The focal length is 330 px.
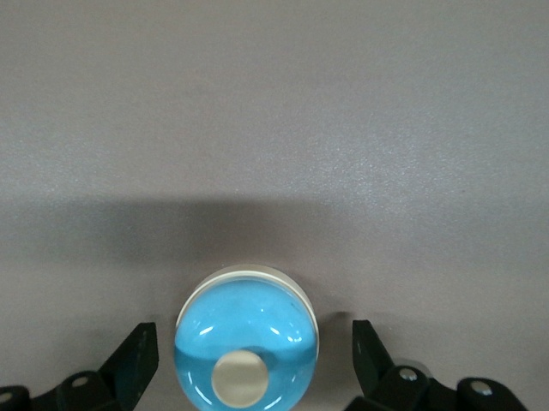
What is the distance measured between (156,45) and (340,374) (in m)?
0.177

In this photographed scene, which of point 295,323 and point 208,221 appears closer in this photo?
point 295,323

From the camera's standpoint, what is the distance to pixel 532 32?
150 mm

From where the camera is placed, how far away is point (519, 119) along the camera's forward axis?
0.151 m

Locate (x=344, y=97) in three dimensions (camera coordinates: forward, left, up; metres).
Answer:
(0.152, -0.031, 0.050)

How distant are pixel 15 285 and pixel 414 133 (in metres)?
0.201

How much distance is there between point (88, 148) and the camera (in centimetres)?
15.5

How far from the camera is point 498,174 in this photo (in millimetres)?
152

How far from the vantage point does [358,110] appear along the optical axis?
15.2 cm

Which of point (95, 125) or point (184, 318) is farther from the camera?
point (95, 125)

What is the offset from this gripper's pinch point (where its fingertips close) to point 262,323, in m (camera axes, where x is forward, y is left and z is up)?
(-0.041, -0.006, 0.017)

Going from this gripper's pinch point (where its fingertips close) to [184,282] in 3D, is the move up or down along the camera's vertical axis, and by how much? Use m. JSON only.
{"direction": "up", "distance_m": 0.024}

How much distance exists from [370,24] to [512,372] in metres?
0.175

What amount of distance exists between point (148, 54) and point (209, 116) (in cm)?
4.1

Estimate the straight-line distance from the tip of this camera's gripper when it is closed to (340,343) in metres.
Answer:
0.042

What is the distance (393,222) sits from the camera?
0.153m

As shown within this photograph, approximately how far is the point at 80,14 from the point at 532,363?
266 millimetres

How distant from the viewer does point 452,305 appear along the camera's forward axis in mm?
154

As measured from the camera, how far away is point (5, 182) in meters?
0.156

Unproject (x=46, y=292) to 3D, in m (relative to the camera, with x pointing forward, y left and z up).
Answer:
(0.157, 0.109, -0.041)

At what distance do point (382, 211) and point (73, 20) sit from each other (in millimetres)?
169

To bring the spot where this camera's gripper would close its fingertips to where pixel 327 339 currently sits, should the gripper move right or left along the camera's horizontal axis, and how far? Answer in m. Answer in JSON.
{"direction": "right", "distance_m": 0.035}

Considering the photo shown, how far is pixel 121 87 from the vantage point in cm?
15.4

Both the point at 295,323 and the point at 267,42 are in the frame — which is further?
the point at 267,42

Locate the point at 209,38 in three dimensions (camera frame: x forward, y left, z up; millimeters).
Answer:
(152, 31, 78)
